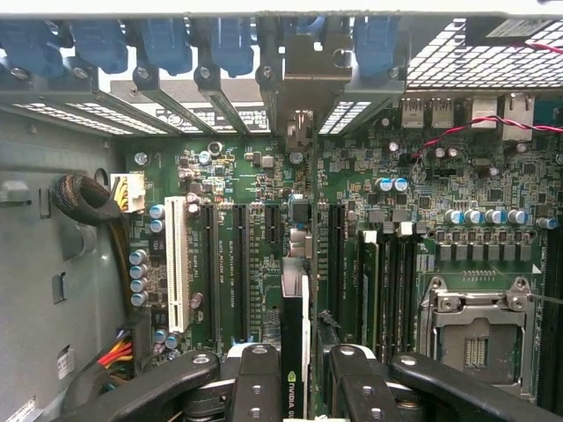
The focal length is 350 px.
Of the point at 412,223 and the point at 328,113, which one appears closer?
the point at 328,113

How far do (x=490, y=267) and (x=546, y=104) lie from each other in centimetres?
10.6

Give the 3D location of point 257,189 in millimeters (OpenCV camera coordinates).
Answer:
(-15, -17, 224)

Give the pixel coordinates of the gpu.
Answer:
(295,303)

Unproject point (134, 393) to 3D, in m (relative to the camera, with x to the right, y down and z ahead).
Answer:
(-0.035, 0.043, 0.082)

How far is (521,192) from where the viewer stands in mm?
222

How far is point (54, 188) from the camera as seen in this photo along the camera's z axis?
0.16 meters

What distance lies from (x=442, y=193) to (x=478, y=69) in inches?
3.53

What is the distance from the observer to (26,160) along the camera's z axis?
148 mm

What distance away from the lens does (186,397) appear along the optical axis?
3.57 inches

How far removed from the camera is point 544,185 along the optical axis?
0.727 ft

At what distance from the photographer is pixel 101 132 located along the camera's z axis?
197mm

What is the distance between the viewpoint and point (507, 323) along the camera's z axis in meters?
0.23

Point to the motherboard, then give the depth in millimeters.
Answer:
(229, 176), 223 millimeters

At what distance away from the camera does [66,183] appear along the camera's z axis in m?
0.16

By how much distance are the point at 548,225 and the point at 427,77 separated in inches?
5.30

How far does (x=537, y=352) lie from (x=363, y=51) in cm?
24.3

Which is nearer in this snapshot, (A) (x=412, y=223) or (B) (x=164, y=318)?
(A) (x=412, y=223)

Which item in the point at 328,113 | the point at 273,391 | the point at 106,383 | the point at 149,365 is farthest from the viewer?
the point at 149,365
